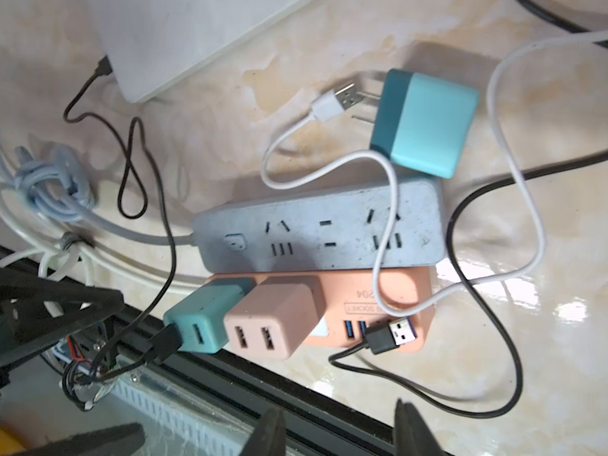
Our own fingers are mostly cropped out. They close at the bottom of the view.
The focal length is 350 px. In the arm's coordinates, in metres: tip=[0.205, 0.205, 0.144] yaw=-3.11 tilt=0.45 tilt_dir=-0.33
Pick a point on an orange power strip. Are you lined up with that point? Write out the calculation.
Orange power strip: at (411, 280)
Going straight down, the gripper lands at: (424, 273)
Offset right in the image ≈ -0.006 m
Offset up in the image ≈ -0.003 m
Image right, in the arm's axes = (cos(yaw), sin(yaw)) = (cos(-3.11), sin(-3.11)) = (-1.000, -0.032)
Image up, in the arm's axes = (-sin(yaw), cos(yaw)) = (0.032, -1.000)
Move = offset right × image right + offset up × image up = -0.006 × (-1.000, -0.032) + (-0.003) × (0.032, -1.000) = (0.006, 0.003) m
Target = tip + move = (0.205, 0.205) + (0.006, 0.003) = (0.211, 0.208) m
Length of the move = √(0.006² + 0.003²) = 0.007 m
Lined up (within 0.02 m)? 0.007 < 0.02, so yes
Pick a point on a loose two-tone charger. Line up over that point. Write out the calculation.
Loose two-tone charger: at (426, 119)
Going straight down, the gripper lands at: (424, 273)
Offset right in the image ≈ -0.005 m
Offset up in the image ≈ 0.076 m
Image right, in the arm's axes = (cos(yaw), sin(yaw)) = (cos(-3.11), sin(-3.11)) = (-1.000, -0.032)
Image up, in the arm's axes = (-sin(yaw), cos(yaw)) = (0.032, -1.000)
Move = offset right × image right + offset up × image up = -0.005 × (-1.000, -0.032) + 0.076 × (0.032, -1.000) = (0.007, -0.076) m
Target = tip + move = (0.205, 0.205) + (0.007, -0.076) = (0.212, 0.129) m
Length of the move = √(0.007² + (-0.076)²) = 0.076 m
Lined up already (within 0.02 m)? 0.076 ≥ 0.02, so no
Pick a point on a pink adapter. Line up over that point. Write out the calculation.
Pink adapter: at (277, 317)
Going straight down, the gripper lands at: (424, 273)
Offset right in the image ≈ -0.065 m
Offset up in the image ≈ -0.016 m
Image right, in the arm's axes = (cos(yaw), sin(yaw)) = (cos(-3.11), sin(-3.11)) = (-1.000, -0.032)
Image up, in the arm's axes = (-sin(yaw), cos(yaw)) = (0.032, -1.000)
Move = offset right × image right + offset up × image up = -0.065 × (-1.000, -0.032) + (-0.016) × (0.032, -1.000) = (0.064, 0.018) m
Target = tip + move = (0.205, 0.205) + (0.064, 0.018) = (0.269, 0.223) m
Length of the move = √(0.064² + 0.018²) = 0.066 m
Lined up already (within 0.02 m)? 0.066 ≥ 0.02, so no
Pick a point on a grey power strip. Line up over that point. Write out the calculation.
Grey power strip: at (319, 231)
Going straight down, the gripper lands at: (424, 273)
Offset right in the image ≈ -0.064 m
Offset up in the image ≈ 0.015 m
Image right, in the arm's axes = (cos(yaw), sin(yaw)) = (cos(-3.11), sin(-3.11)) = (-1.000, -0.032)
Image up, in the arm's axes = (-sin(yaw), cos(yaw)) = (0.032, -1.000)
Move = offset right × image right + offset up × image up = -0.064 × (-1.000, -0.032) + 0.015 × (0.032, -1.000) = (0.064, -0.013) m
Target = tip + move = (0.205, 0.205) + (0.064, -0.013) = (0.269, 0.192) m
Length of the move = √(0.064² + (-0.013)²) = 0.065 m
Lined up already (within 0.02 m)? 0.065 ≥ 0.02, so no
